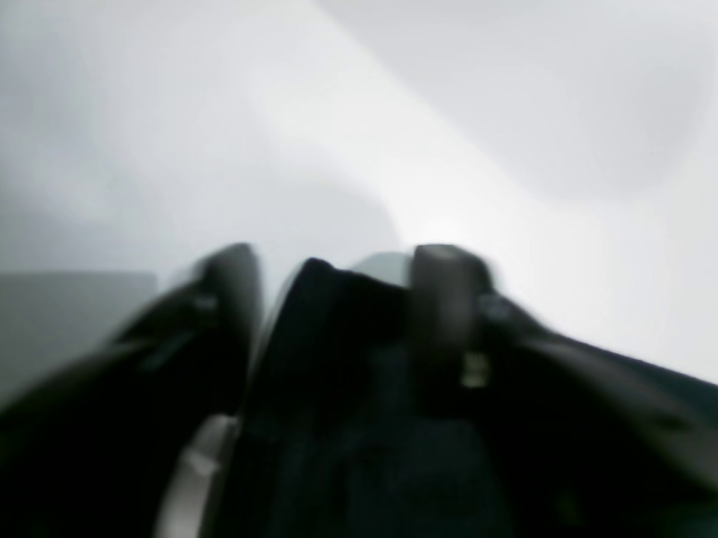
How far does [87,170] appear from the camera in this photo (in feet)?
0.430

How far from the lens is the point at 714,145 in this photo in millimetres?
149

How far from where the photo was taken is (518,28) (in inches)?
5.63

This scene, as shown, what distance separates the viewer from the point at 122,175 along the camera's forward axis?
0.132 metres

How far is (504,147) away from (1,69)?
6.79 inches

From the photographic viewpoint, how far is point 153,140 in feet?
0.436

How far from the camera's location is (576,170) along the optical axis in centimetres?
14.3

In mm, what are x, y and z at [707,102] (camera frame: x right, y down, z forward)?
(124, -59, 149)

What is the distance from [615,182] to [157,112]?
0.158 m

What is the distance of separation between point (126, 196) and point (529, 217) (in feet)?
0.444

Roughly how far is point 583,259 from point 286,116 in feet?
0.367

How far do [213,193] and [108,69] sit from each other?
56mm

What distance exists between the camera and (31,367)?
0.126m

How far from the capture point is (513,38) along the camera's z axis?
0.143m

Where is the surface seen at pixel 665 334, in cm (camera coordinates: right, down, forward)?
(10.6, 2.3, 14.4)

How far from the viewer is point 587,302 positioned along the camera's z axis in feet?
0.465

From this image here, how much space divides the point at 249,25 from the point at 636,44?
135mm

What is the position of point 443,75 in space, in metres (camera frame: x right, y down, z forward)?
(0.028, -0.066, 0.141)
